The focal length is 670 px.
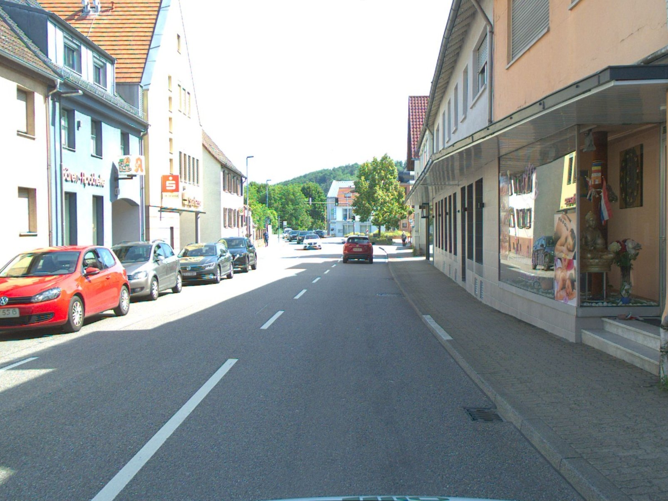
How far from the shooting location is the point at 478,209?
16.5m

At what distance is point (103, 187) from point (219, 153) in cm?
3188

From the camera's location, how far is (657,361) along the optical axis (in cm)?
674

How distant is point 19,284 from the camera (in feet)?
38.1

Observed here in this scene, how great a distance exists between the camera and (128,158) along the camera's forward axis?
2670 cm

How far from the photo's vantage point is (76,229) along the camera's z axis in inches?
899

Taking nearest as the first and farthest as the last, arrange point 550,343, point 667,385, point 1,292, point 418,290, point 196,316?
point 667,385 → point 550,343 → point 1,292 → point 196,316 → point 418,290

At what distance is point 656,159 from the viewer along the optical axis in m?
6.66

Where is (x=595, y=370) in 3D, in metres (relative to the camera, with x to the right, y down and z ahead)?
(2.82, 1.24, 7.17)

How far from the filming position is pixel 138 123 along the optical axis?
28400mm

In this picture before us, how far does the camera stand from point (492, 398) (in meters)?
6.59

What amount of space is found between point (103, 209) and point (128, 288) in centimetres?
1137

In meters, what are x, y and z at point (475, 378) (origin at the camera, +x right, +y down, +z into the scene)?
(1.63, 1.40, 7.70)

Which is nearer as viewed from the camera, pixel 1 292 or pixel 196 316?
pixel 1 292

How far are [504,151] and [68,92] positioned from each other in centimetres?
1497

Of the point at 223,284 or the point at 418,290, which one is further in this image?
the point at 223,284

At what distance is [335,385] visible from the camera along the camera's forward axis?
725 centimetres

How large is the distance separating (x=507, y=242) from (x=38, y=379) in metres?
8.34

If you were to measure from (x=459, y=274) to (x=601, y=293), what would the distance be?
11596 mm

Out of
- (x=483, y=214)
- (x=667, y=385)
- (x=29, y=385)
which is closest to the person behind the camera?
(x=667, y=385)

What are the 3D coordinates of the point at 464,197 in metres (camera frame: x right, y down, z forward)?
(3.90, -1.50, 19.92)

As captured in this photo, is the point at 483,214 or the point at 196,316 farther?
the point at 483,214

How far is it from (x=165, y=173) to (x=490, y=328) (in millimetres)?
25523
